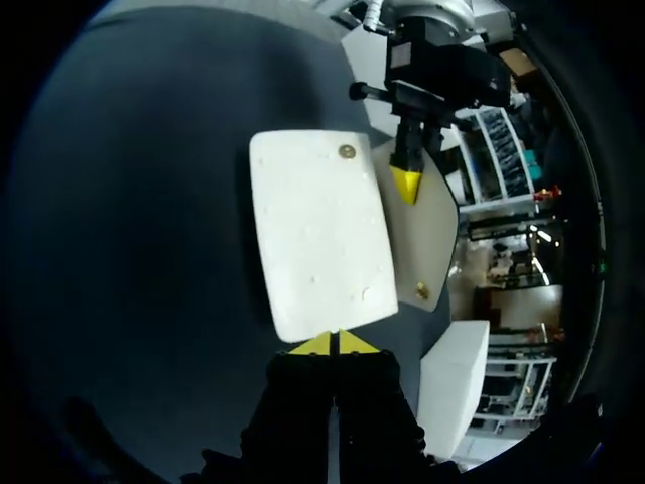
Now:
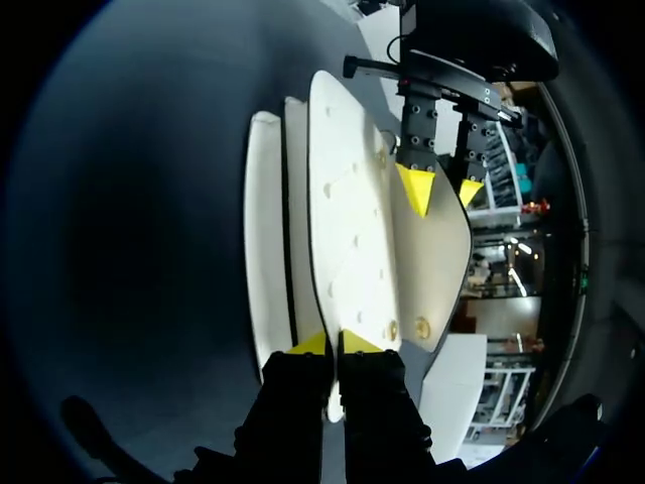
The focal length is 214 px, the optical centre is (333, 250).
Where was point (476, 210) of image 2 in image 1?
[490, 200]
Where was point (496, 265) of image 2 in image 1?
[519, 255]
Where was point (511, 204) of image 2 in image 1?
[523, 192]
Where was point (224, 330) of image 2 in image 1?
[245, 294]
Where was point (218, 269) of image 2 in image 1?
[241, 261]
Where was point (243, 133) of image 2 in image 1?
[249, 181]
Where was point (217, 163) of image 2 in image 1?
[236, 202]
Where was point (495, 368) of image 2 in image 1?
[517, 359]
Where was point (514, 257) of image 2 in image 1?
[536, 246]
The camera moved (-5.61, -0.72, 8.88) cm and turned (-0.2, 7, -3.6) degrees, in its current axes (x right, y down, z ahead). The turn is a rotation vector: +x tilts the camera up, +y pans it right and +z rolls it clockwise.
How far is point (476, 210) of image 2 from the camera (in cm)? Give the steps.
In image 1: (490, 200)
Lens distortion: too large to triangulate
Depth by eye ≈ 200.4 cm
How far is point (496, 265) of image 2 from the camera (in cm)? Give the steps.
In image 1: (519, 255)
Lens distortion: too large to triangulate
Depth by eye ≈ 319.0 cm
